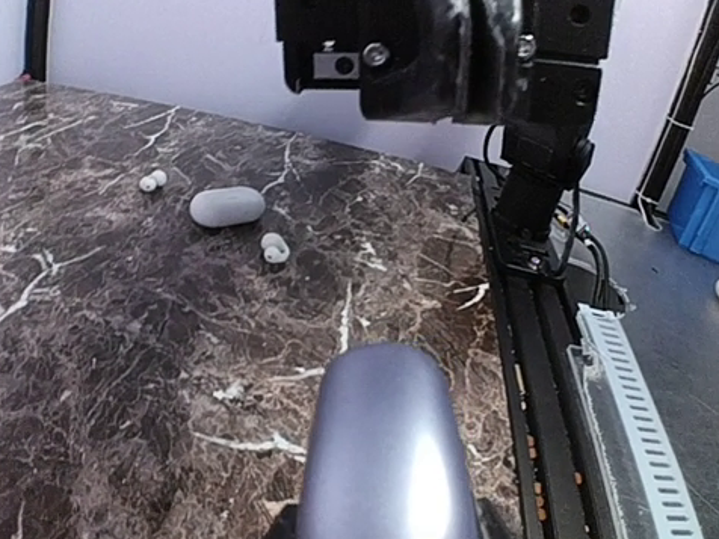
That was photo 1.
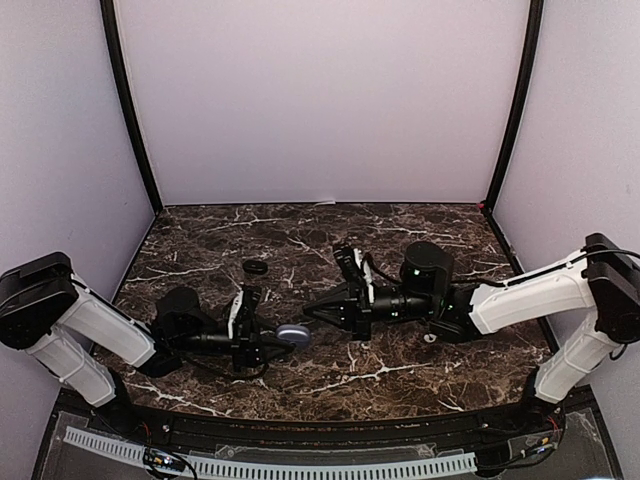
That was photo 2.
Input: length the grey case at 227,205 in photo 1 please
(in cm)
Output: 6.7
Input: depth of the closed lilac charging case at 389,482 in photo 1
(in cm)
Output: 7.7
